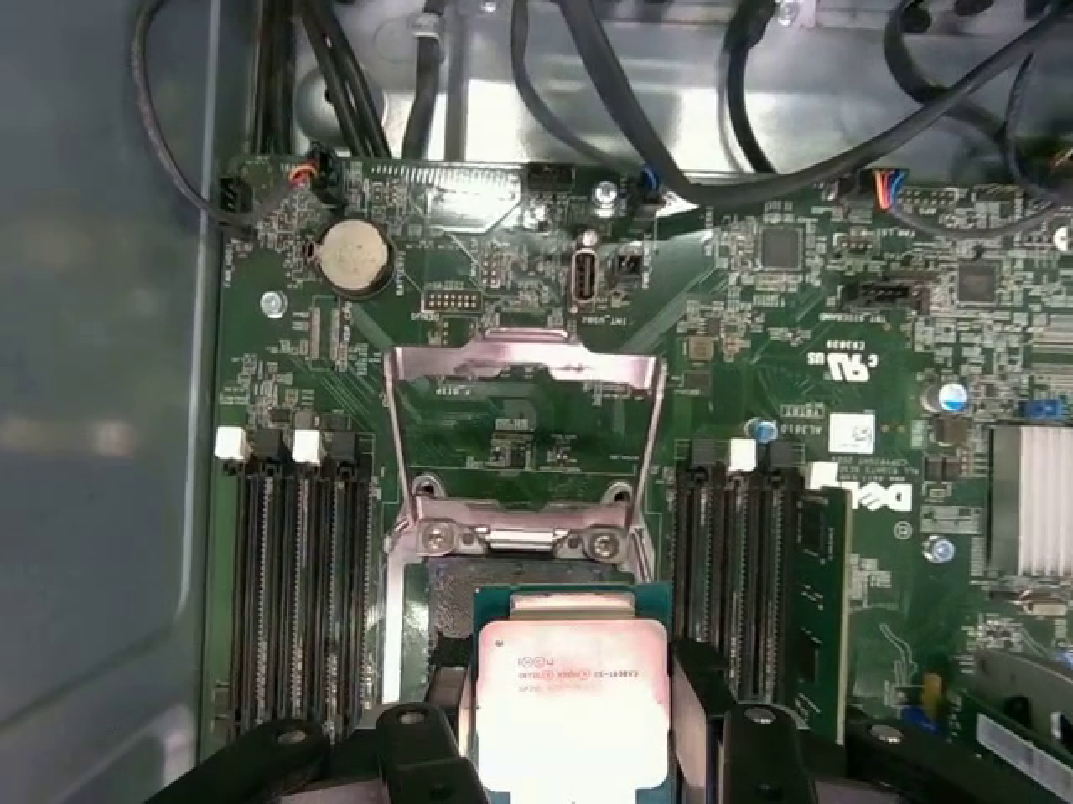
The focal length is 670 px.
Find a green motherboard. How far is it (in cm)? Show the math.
Location: (810, 327)
Edges: (261, 455), (992, 466)
Size in the image = sqrt((992 - 261)**2 + (466 - 455)**2) = 731 px
Real size ~ 20.8 cm
Distance = focal length * real size / size in the image = 670 * 20.8 / 731 = 19.1 cm
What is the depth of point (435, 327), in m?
0.194
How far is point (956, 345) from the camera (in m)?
0.194
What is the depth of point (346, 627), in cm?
19.0
